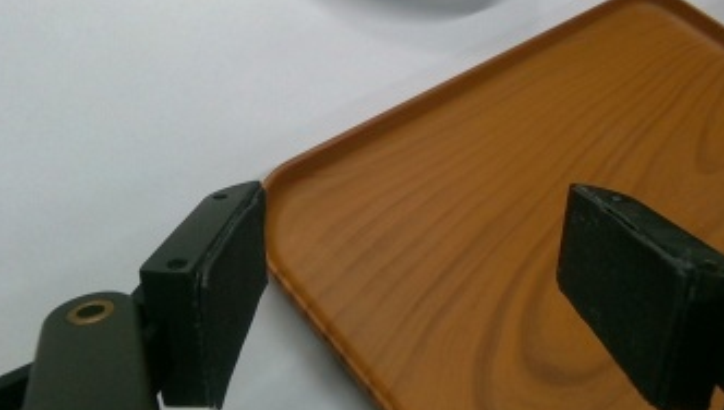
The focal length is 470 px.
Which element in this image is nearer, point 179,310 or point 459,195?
point 179,310

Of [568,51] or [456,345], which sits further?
[568,51]

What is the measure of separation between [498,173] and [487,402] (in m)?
0.105

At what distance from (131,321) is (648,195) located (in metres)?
0.245

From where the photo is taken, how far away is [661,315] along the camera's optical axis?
2.92 inches

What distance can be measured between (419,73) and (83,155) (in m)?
0.166

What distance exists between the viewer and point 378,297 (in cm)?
17.2

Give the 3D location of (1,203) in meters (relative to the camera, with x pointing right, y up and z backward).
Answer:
(-0.128, 0.000, -0.167)

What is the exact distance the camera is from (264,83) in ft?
0.746

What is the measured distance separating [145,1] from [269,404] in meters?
0.213

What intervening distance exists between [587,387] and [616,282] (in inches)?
4.02

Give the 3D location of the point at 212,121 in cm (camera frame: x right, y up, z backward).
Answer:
(-6.6, 3.7, -20.8)

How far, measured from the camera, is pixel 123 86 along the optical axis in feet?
0.685

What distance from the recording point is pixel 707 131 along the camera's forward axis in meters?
0.280

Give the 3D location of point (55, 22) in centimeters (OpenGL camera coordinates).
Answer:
(-14.6, 8.7, -22.4)

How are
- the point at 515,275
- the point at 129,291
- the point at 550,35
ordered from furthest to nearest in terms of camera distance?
the point at 550,35
the point at 515,275
the point at 129,291

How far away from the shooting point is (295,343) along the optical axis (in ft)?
0.521

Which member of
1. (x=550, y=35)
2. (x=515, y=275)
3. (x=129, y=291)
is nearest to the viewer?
(x=129, y=291)

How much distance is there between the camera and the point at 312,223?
7.24 inches

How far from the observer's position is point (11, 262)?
155 mm

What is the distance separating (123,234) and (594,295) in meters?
0.152

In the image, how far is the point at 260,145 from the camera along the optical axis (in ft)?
0.672
